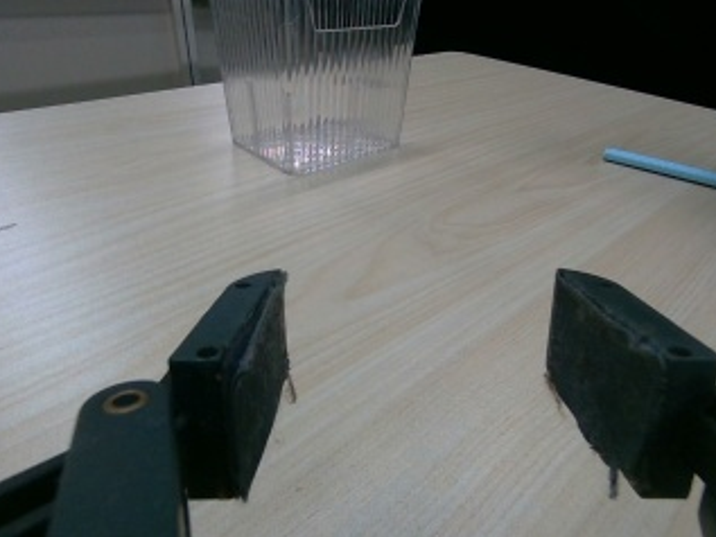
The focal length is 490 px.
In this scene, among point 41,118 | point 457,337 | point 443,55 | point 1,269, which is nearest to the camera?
point 457,337

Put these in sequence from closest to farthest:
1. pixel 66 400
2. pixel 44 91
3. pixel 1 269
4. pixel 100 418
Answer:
pixel 100 418
pixel 66 400
pixel 1 269
pixel 44 91

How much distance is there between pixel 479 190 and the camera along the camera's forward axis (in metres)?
0.30

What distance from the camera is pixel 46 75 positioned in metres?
1.22

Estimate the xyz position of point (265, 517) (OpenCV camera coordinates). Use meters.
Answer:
(-0.023, 0.061, 0.121)

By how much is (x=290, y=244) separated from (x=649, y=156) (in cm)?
27.9

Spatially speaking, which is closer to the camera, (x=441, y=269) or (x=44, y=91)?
(x=441, y=269)

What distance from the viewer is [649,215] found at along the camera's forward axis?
286 millimetres

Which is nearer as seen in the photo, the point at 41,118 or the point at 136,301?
the point at 136,301

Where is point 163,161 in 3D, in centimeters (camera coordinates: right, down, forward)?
(-12.2, -6.8, 31.3)

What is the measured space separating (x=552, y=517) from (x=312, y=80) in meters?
0.24

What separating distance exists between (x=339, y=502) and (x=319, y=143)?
227mm

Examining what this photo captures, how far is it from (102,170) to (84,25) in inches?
47.07

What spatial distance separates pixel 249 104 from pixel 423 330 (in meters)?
0.20

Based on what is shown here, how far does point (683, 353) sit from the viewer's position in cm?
6.6

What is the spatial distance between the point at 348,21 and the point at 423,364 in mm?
213

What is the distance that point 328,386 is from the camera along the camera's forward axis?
159 mm

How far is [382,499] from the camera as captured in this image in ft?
0.41

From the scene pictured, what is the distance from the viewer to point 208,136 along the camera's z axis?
0.36 meters

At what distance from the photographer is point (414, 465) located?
0.444ft

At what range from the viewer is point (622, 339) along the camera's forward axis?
0.244 feet

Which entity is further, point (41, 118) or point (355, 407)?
point (41, 118)

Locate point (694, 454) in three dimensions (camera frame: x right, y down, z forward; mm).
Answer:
(48, 26, 67)
